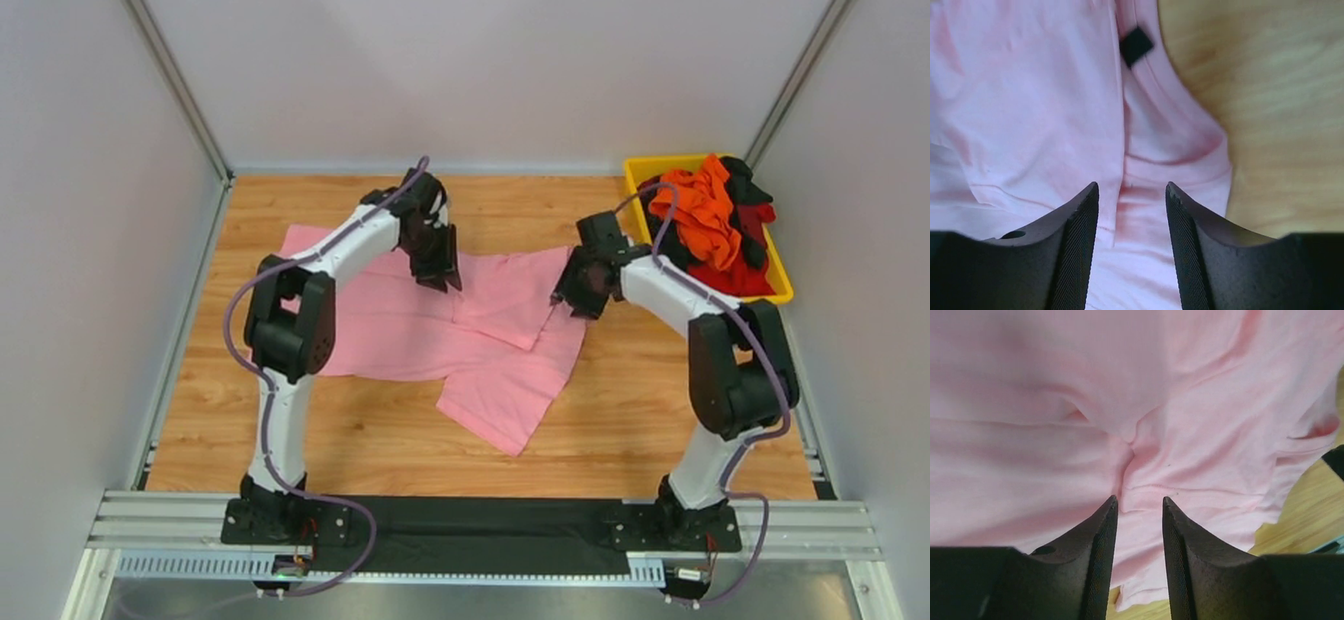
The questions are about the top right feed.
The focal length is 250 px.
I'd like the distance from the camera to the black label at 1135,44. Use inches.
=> 5.8in
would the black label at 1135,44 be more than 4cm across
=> No
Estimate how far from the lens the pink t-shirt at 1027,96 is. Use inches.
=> 7.5in
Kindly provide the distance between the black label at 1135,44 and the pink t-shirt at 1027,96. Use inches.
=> 3.7in
